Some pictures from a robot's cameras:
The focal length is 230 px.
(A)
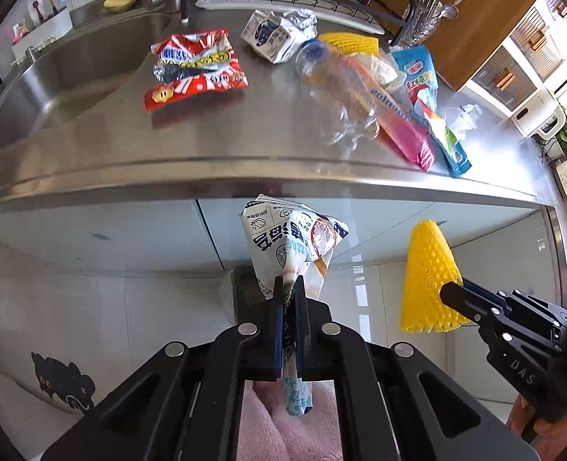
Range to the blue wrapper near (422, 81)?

The blue wrapper near (422, 81) sits about 9.1 inches away.

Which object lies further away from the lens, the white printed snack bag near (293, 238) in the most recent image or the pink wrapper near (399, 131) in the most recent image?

The pink wrapper, I'd say.

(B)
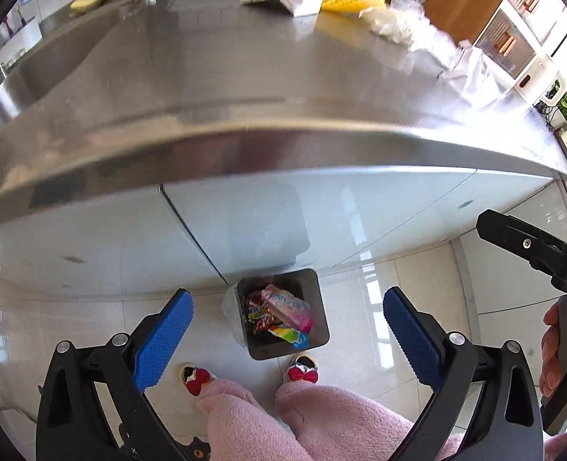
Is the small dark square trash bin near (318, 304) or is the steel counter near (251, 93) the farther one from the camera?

The small dark square trash bin is more distant.

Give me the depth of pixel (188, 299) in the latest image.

I'd say 4.2 inches.

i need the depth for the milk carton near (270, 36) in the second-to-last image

Maybe 8.7 inches.

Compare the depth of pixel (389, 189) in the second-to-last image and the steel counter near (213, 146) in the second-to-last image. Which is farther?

Pixel (389, 189) in the second-to-last image is more distant.

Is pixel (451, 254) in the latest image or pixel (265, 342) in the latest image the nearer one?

Pixel (265, 342) in the latest image, it seems.

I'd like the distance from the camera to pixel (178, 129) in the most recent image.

The camera is 3.7 inches from pixel (178, 129) in the most recent image.

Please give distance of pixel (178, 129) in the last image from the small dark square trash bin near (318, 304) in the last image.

Somewhere around 21.3 inches.

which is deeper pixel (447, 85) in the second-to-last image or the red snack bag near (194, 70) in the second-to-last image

Pixel (447, 85) in the second-to-last image is the more distant one.

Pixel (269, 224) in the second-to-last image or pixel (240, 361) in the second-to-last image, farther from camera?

Pixel (269, 224) in the second-to-last image is the farther one.

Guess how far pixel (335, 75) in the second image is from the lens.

Maybe 5.0 inches.

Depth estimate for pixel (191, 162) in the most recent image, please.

4.3 inches from the camera.

